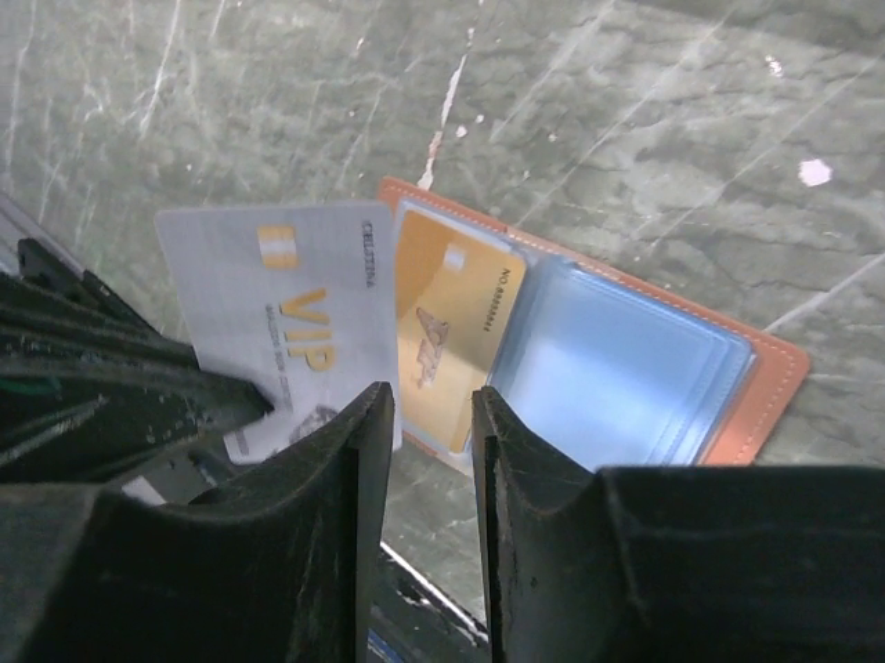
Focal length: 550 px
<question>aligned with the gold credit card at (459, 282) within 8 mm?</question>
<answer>No</answer>
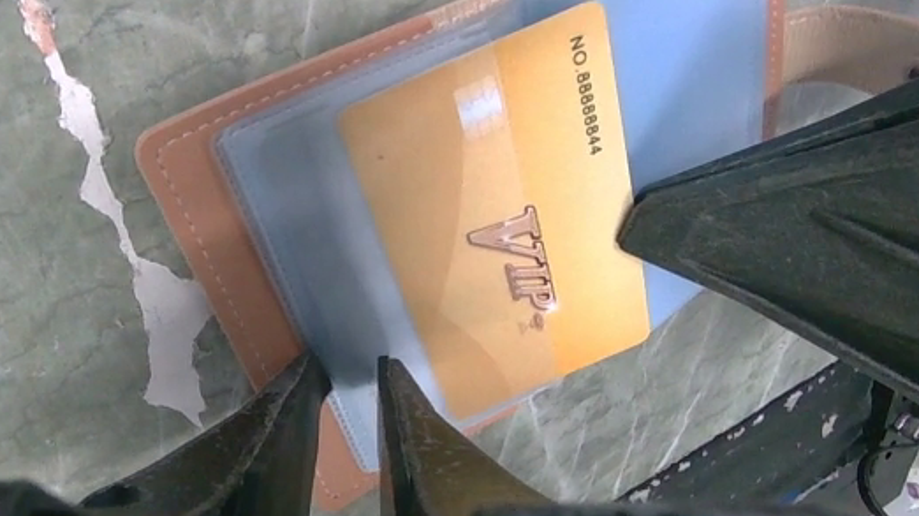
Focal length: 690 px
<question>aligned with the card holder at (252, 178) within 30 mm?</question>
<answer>No</answer>
